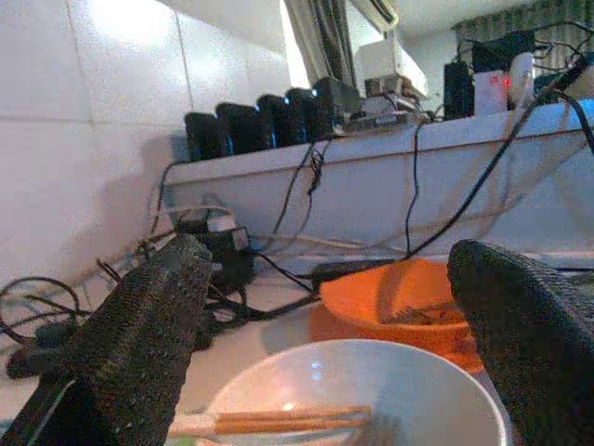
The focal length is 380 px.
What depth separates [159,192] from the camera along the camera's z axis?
772 millimetres

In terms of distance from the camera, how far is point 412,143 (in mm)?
537

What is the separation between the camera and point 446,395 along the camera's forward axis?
0.224 m

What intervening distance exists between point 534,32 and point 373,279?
39.3cm

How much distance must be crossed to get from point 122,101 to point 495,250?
0.803 meters

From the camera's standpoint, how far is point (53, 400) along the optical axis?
0.170 feet

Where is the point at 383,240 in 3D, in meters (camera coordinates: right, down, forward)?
(0.137, 0.029, 0.598)

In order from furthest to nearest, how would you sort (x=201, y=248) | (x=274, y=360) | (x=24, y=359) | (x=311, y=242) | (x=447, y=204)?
(x=311, y=242) > (x=447, y=204) > (x=24, y=359) > (x=274, y=360) > (x=201, y=248)

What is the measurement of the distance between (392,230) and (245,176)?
29.2cm

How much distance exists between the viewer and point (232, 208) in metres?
0.743

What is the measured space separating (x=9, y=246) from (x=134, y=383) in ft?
2.078

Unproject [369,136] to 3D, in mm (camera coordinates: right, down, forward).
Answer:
(108, -130, 562)

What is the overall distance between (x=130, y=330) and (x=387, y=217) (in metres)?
0.551

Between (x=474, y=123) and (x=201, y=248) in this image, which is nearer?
(x=201, y=248)

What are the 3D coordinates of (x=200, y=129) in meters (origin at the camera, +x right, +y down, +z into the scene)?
(-0.208, -0.197, 0.793)

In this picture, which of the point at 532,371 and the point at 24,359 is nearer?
the point at 532,371

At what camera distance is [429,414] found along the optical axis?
229 mm

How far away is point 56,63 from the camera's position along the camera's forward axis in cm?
63.1

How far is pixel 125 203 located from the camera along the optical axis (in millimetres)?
733

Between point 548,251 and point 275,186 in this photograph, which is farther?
point 275,186

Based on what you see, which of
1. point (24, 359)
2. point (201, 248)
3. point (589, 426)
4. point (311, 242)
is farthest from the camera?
point (311, 242)

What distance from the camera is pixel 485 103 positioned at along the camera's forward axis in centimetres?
54.5

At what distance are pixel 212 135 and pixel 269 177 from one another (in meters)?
0.201
